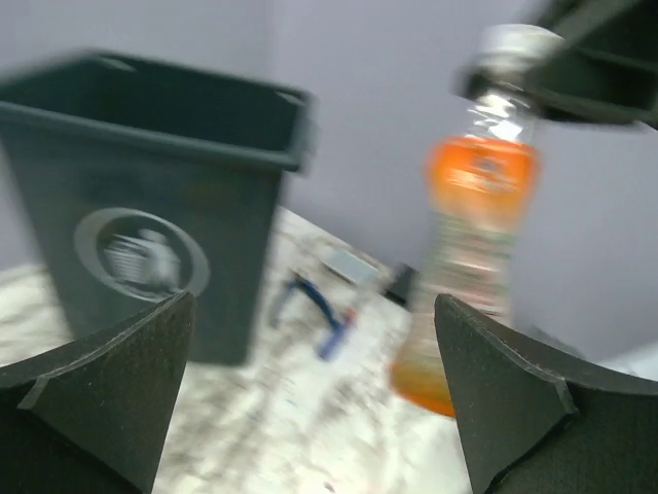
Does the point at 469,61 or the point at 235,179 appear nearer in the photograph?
the point at 235,179

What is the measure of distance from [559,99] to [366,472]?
0.467 m

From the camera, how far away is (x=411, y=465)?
0.514 meters

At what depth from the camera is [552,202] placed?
664 mm

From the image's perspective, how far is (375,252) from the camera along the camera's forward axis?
0.925 metres

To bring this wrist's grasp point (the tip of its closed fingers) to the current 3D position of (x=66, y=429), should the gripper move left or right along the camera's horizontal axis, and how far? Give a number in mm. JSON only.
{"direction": "left", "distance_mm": 45}

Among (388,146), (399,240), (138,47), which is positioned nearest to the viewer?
(138,47)

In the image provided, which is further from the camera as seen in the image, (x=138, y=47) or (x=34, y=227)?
(x=138, y=47)

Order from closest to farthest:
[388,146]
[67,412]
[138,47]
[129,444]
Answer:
[67,412] < [129,444] < [138,47] < [388,146]

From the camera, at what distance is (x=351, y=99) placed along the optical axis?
827 millimetres

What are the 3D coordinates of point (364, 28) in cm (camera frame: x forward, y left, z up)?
(75.7, -6.1, 42.3)

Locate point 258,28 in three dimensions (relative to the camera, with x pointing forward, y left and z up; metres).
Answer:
(0.821, 0.152, 0.459)

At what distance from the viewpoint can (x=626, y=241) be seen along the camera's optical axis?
620mm

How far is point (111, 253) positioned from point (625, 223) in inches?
28.26

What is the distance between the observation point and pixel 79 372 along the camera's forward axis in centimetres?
8.2

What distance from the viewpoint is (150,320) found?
11.4 cm

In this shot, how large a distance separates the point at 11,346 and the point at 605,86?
682 millimetres

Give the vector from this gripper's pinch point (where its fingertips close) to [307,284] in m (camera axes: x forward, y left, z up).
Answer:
(0.601, 0.039, -0.041)

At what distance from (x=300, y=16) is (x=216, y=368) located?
0.709 meters

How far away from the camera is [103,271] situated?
0.467m

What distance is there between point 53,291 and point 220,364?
0.760ft

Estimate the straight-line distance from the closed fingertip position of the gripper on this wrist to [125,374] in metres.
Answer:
0.068

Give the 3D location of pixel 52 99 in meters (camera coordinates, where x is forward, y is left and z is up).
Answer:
(0.461, 0.324, 0.177)

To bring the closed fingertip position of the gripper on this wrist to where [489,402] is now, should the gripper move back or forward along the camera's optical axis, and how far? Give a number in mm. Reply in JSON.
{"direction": "back", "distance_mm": 51}

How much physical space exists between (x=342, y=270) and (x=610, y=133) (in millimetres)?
485

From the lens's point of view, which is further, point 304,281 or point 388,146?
point 388,146

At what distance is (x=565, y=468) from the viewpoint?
69mm
